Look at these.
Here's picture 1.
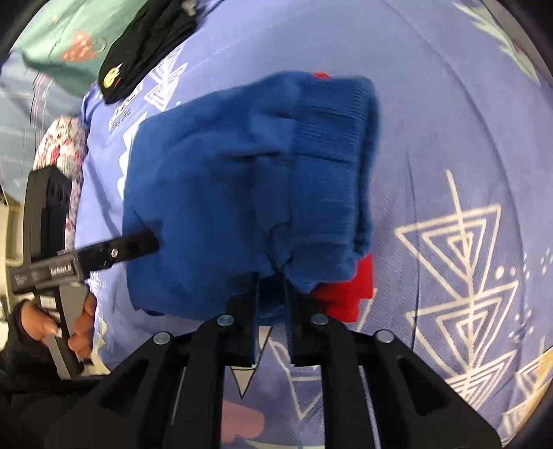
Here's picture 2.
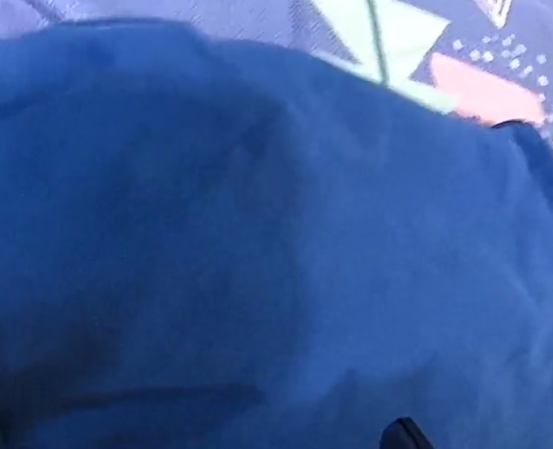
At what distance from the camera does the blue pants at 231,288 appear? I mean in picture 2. 13.5 cm
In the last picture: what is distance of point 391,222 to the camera 16.4 cm
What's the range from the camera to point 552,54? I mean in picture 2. 29.7 cm
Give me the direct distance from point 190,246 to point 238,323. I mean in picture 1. 6.4 cm
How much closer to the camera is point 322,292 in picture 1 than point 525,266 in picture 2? 10.3 cm
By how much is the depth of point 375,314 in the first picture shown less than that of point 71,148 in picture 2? 2.2 cm
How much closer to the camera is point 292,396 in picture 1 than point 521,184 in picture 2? 10.2 cm
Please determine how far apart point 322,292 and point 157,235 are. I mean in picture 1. 11.1 cm
